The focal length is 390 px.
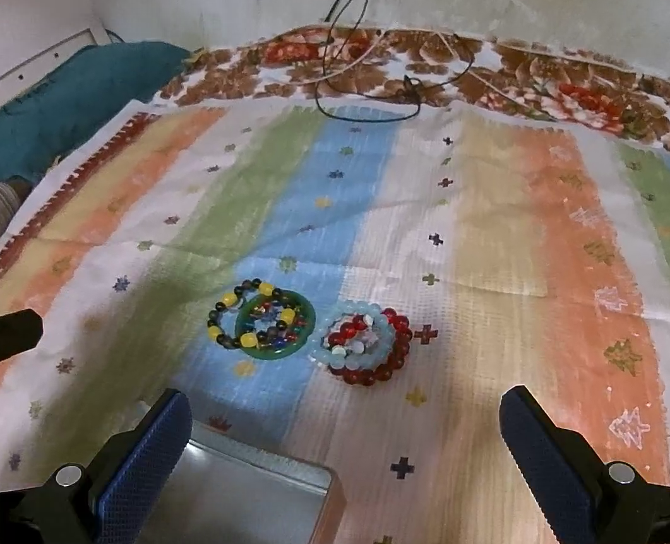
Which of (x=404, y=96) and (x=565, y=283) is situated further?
(x=404, y=96)

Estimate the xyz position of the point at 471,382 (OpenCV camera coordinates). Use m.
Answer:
(0.104, 0.084, 0.276)

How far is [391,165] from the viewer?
500 millimetres

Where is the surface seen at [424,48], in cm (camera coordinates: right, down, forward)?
(19.5, -50.6, 75.4)

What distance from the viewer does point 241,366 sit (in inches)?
12.25

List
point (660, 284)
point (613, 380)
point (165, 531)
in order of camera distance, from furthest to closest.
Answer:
1. point (660, 284)
2. point (613, 380)
3. point (165, 531)

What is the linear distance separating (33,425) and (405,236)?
0.421 metres

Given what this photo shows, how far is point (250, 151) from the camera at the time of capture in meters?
0.563

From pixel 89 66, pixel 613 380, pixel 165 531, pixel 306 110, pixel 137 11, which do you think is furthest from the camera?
pixel 137 11

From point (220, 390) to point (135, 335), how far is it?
11.5 cm

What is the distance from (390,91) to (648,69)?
675mm

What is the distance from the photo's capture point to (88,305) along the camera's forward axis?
37.0cm

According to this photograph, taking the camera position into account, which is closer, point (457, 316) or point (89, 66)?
point (457, 316)

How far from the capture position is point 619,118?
0.566 metres

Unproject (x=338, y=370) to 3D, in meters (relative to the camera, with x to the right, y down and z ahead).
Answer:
(0.003, 0.077, 0.297)

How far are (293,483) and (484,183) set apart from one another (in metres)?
0.401

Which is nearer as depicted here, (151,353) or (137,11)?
(151,353)

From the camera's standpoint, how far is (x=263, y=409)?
11.07 inches

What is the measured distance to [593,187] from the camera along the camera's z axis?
44.5cm

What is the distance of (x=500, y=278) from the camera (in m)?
0.344

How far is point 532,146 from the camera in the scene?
52.2 cm

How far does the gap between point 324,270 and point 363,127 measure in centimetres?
31.5
